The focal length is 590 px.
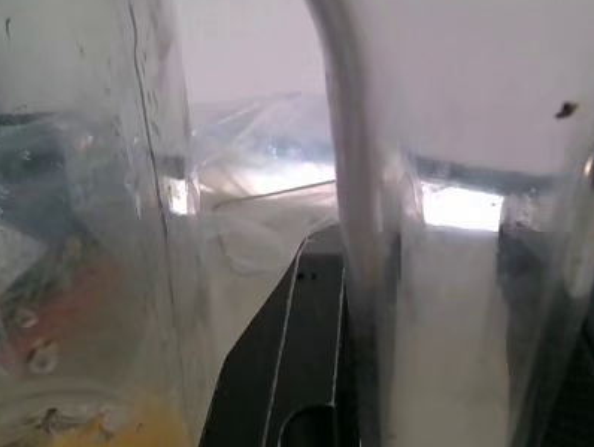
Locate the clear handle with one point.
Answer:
(469,299)

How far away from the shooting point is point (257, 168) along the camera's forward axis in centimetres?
47.4

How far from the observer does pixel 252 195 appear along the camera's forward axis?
18.38 inches

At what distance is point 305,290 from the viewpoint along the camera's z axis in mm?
71

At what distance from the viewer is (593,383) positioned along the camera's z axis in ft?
0.201

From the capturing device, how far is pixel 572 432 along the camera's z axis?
6.5 centimetres

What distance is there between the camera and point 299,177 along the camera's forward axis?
18.40 inches

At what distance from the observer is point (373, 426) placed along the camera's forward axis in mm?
76

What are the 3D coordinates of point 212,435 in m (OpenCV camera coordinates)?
(-0.008, 0.021, 0.061)

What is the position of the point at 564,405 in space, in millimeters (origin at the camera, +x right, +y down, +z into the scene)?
(31, 21, 66)

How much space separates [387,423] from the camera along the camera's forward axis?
7.5cm
